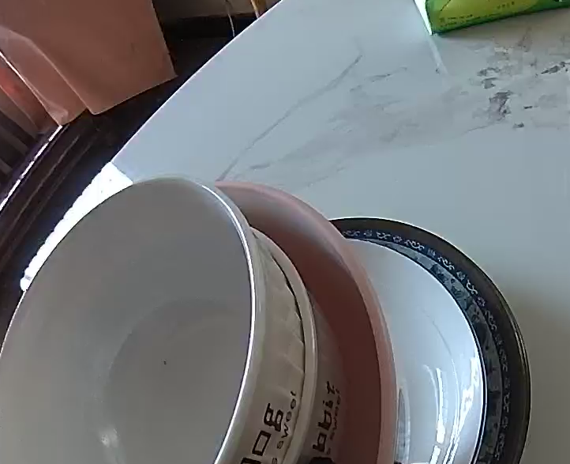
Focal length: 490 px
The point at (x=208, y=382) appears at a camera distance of 15.6cm.
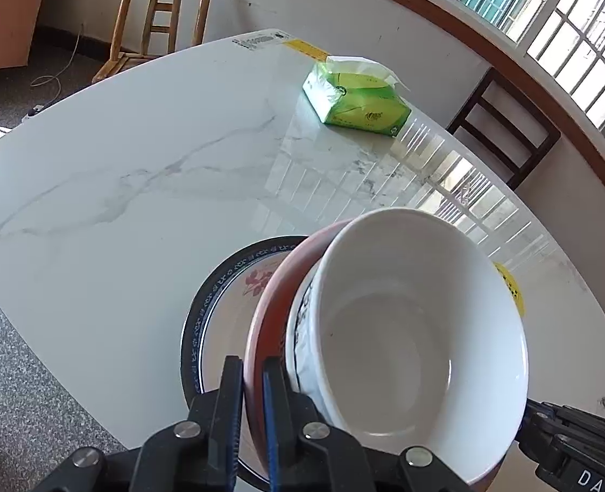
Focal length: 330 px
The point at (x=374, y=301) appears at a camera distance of 16.4cm.
